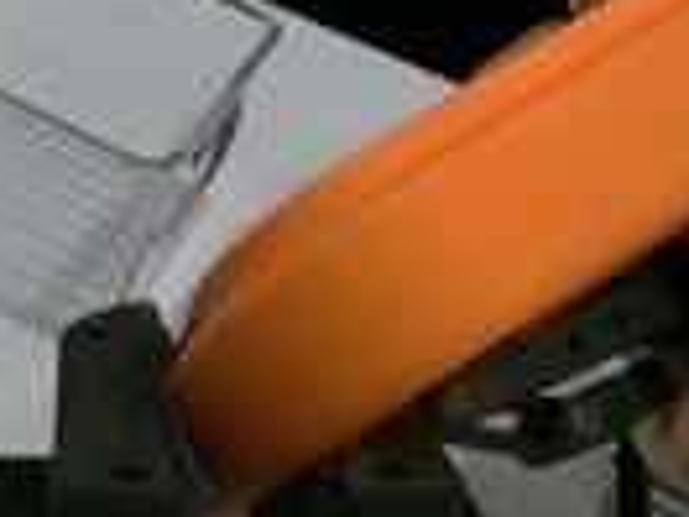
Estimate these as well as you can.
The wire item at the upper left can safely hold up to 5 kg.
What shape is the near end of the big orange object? Its near end is rounded.
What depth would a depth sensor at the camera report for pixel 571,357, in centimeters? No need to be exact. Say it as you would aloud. Twenty-one centimetres.
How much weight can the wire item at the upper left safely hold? It can safely hold up to 5 kg.
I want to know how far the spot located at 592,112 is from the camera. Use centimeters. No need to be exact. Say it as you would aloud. Nine centimetres.
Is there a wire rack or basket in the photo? Yes, a wire rack or basket is partly visible at the upper left.
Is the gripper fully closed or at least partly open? At least partly open
